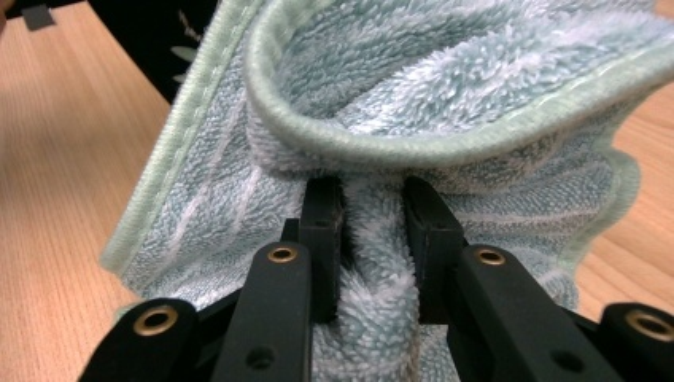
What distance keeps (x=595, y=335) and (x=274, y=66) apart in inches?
3.38

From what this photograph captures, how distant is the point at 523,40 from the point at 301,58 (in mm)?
53

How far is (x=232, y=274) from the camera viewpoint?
0.10 m

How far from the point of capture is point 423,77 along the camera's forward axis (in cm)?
8.4

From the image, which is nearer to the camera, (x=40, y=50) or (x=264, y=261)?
(x=264, y=261)

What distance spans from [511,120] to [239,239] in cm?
7.6

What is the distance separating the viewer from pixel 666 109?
0.719 feet

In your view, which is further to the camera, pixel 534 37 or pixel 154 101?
pixel 154 101

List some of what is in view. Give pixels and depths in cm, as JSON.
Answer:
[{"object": "pale green towel", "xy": [444, 88], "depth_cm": 8.2}]

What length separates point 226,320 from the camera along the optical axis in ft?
0.23

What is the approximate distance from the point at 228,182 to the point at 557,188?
96 mm

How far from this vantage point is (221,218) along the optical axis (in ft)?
0.32

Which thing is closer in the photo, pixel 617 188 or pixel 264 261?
pixel 264 261

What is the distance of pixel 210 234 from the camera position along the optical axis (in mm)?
97

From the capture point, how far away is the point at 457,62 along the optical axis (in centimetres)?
8.3

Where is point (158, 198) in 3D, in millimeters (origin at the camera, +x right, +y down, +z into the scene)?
(-49, 2, 94)

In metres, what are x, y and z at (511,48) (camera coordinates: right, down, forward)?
(0.041, -0.034, 0.080)

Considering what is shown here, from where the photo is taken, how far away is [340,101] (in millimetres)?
90
